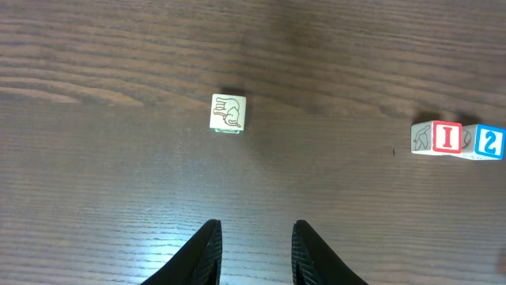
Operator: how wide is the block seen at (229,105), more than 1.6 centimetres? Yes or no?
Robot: Yes.
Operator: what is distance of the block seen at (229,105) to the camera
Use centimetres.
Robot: ~22.6 centimetres.
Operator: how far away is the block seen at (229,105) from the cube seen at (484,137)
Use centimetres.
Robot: ~24.0 centimetres.
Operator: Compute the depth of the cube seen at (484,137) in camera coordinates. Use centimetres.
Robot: ~23.9 centimetres.
